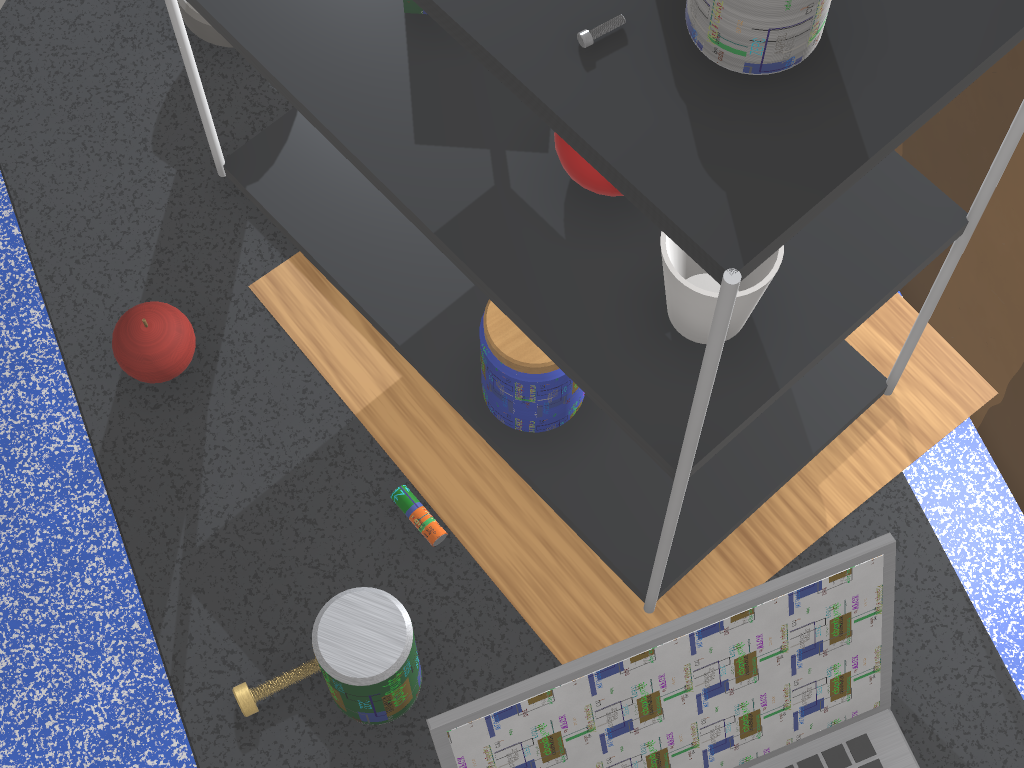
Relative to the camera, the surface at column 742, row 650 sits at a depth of 109cm.
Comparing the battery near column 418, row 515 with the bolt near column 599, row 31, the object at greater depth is the battery.
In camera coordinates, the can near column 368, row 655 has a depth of 111cm.
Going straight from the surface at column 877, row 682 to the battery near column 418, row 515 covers 35cm.
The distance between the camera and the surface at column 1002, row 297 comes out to 178cm.
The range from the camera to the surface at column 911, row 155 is 187cm.
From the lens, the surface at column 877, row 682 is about 118cm away.
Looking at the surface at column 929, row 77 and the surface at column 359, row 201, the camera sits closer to the surface at column 929, row 77.
